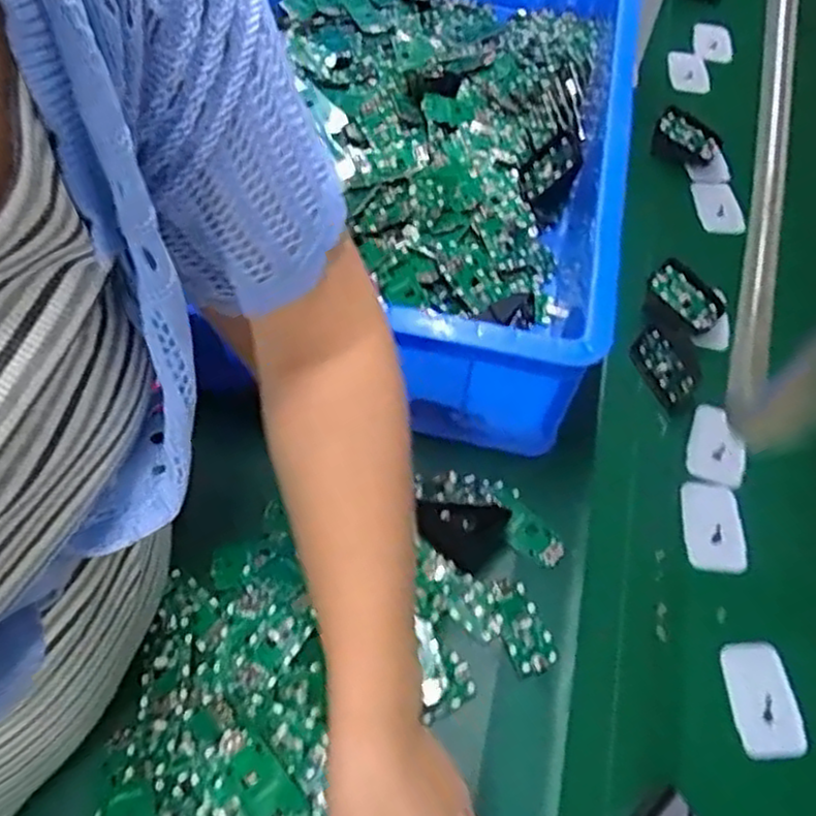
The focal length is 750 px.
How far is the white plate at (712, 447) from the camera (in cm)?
62.0
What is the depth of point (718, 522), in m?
0.58
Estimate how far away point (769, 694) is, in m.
0.51
